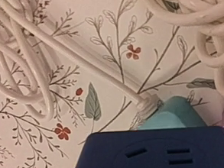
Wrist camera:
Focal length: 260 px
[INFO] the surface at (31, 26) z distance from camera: 20.9 centimeters
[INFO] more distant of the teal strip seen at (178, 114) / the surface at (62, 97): the surface at (62, 97)
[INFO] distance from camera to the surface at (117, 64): 20.4 centimeters
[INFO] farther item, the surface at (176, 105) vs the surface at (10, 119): the surface at (10, 119)
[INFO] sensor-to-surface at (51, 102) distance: 21.9 centimeters
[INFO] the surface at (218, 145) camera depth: 8.5 centimeters
